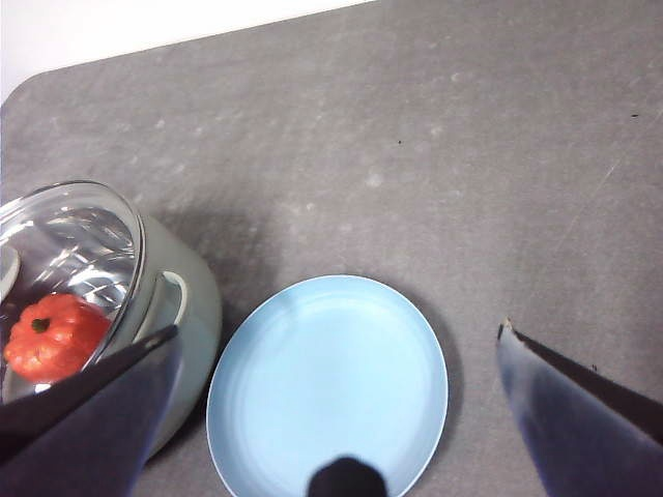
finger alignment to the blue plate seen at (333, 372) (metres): left 0.01 and down 0.17
